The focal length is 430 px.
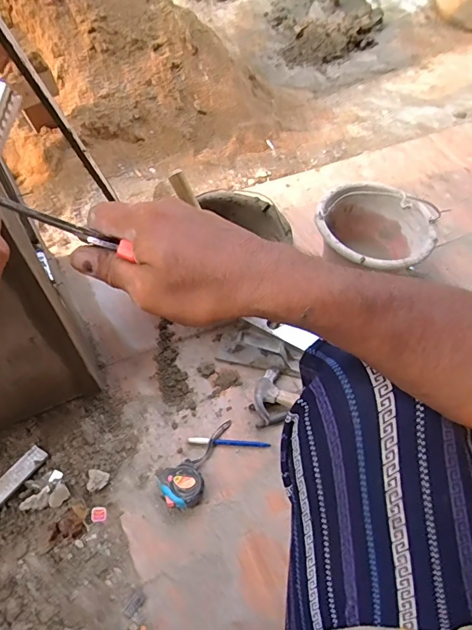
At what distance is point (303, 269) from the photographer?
279 mm

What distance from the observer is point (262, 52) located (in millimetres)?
2099

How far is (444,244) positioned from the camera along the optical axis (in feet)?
3.57

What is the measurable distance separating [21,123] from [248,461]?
1049mm

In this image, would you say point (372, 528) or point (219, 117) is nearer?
point (372, 528)

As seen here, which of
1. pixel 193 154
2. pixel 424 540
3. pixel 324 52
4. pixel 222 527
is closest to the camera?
pixel 424 540

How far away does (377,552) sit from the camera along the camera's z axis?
13.58 inches

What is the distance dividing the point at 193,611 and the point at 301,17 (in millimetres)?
2527

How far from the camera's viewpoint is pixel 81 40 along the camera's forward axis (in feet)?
4.01

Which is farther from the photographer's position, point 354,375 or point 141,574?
point 141,574

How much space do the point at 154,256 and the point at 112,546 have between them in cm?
59.1

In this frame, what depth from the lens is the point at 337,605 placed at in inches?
14.44

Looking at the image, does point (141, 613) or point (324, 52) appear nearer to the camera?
point (141, 613)

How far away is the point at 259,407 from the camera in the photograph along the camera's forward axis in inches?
30.74

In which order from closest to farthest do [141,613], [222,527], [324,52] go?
[141,613] < [222,527] < [324,52]

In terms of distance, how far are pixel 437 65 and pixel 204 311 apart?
87.78 inches

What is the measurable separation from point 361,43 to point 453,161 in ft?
3.80

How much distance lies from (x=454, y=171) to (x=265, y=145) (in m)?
0.57

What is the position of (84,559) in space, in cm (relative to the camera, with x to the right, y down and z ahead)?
(-23.4, 37.8, 64.0)

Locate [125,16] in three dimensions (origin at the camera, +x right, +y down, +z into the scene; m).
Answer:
(-0.320, -0.863, 1.288)

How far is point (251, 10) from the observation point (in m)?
2.29

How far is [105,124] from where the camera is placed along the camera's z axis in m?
1.22

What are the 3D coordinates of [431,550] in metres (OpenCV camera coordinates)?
(0.156, 0.187, 0.332)
